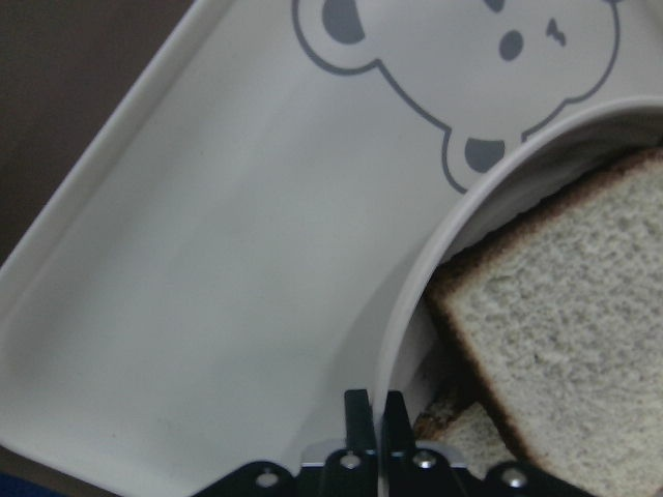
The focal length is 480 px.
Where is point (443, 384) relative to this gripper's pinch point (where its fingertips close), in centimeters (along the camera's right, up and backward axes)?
(2.7, 0.9, -1.3)

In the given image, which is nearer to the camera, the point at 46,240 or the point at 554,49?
the point at 46,240

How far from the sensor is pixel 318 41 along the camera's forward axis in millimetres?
161

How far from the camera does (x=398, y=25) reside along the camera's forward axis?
16.7 cm

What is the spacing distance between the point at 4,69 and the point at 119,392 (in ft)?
0.361

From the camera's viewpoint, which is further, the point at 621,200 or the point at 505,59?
the point at 505,59

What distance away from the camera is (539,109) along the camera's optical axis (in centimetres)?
18.9

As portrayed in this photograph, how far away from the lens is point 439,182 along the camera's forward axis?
0.186 meters

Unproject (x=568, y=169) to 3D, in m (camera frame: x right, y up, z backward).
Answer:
(0.077, 0.026, -0.158)

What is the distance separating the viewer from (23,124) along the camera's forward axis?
14.5 centimetres

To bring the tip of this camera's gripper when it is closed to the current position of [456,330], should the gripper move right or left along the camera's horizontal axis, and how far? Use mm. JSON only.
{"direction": "right", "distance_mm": 25}

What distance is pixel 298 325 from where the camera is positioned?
183 millimetres

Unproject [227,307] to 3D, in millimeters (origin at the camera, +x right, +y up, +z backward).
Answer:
(-39, -22, -174)

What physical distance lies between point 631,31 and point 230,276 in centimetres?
18.4

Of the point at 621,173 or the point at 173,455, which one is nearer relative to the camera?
the point at 621,173

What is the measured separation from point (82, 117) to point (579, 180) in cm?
15.6

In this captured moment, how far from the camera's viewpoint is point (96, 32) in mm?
145

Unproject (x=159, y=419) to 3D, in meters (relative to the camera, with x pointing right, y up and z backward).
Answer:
(-0.065, -0.063, -0.176)

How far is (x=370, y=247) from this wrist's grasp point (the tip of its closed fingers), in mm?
63

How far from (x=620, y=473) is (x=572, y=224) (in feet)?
0.288

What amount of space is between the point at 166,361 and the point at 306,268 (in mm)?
60

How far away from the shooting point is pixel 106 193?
0.153 meters

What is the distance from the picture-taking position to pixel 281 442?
0.192m

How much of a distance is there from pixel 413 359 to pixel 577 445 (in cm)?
5.8

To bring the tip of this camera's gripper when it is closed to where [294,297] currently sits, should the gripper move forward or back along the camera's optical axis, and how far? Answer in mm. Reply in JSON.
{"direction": "forward", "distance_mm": 20}
